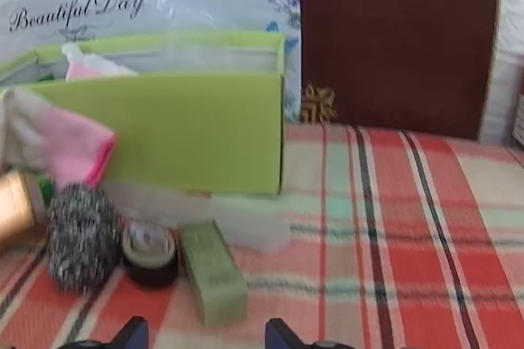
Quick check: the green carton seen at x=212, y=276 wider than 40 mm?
nope
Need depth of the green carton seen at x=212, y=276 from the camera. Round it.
7 in
